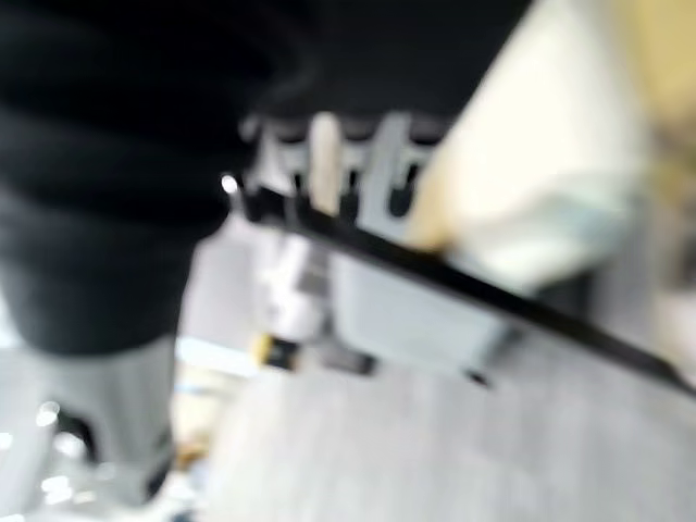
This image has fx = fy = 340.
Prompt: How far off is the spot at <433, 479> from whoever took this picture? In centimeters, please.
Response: 104.1 centimeters

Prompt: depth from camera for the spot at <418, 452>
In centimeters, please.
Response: 109.9 centimeters

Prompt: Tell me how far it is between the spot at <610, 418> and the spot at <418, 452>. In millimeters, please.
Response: 542 millimeters

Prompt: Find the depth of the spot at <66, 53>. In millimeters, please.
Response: 112 millimeters

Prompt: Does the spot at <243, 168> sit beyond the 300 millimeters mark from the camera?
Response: no

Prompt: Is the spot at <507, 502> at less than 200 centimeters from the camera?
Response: yes

